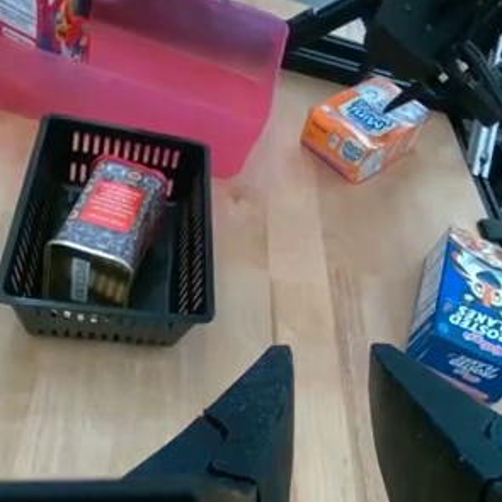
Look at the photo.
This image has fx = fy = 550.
Question: The black basket @ 92,320 to the orange box @ 361,136, how far (metres)?
Answer: The distance is about 0.291 metres.

Question: open gripper how much for the black basket (metres)?
Answer: It's about 0.110 metres across.

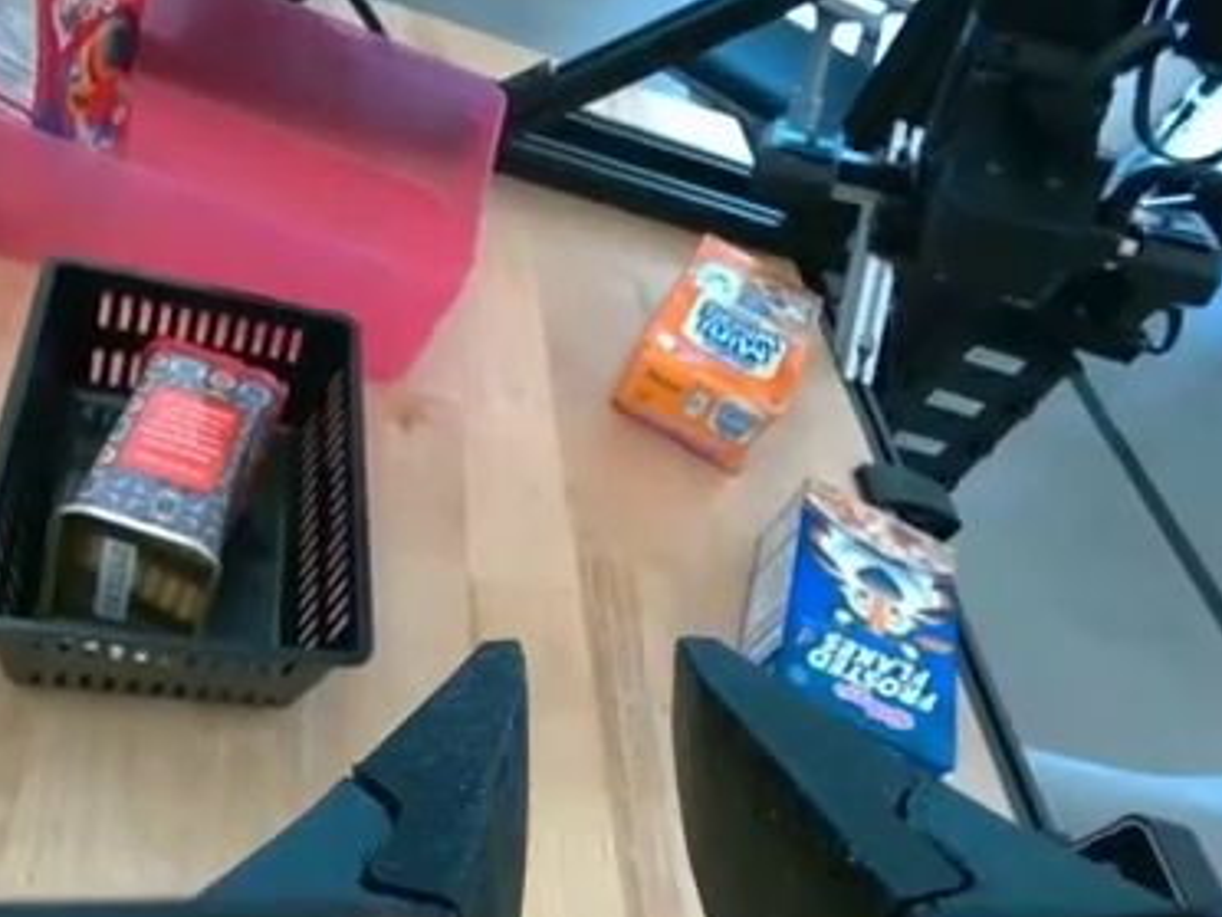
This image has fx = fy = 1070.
Question: The can @ 139,530 to the orange box @ 707,382, how far (metres)?
Answer: The distance is about 0.280 metres.

Question: open gripper how much for the orange box @ 707,382 (metres)?
Answer: It's about 0.072 metres across.

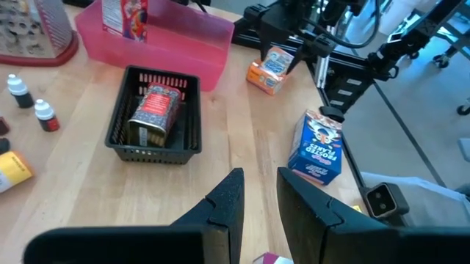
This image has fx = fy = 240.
Question: The orange box @ 266,75 to the black basket @ 183,144, how far (metres)?
Answer: The distance is about 0.228 metres.

